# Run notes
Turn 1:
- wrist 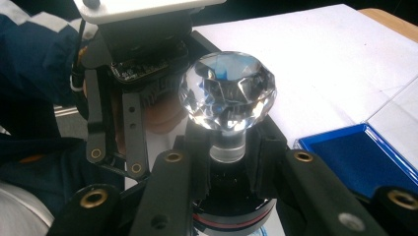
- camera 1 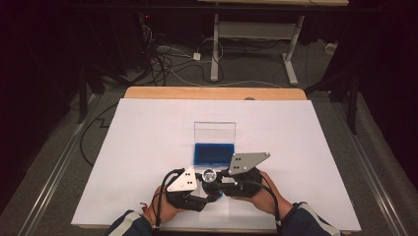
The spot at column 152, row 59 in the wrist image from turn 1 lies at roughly 4.9 in from the camera.
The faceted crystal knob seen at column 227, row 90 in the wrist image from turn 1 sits 2.7 in from the camera.
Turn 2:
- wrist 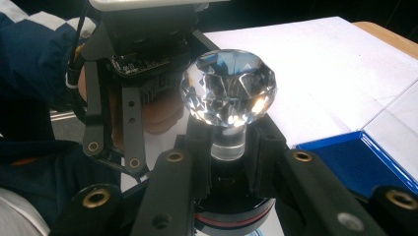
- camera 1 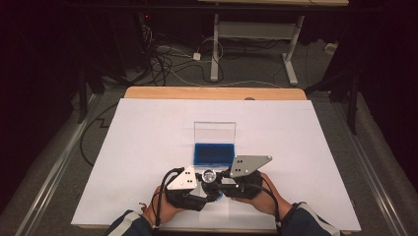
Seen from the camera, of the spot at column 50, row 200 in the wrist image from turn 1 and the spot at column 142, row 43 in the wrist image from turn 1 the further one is the spot at column 50, row 200 in the wrist image from turn 1.
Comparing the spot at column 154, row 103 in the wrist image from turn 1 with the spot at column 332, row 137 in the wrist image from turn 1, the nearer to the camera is the spot at column 154, row 103 in the wrist image from turn 1.
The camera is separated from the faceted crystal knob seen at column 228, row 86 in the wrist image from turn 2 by 2.7 in.
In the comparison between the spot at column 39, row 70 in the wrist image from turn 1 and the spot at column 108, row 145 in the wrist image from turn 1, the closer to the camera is the spot at column 108, row 145 in the wrist image from turn 1.
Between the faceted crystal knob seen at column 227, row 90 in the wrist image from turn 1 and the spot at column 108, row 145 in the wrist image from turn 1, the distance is 3.2 in.
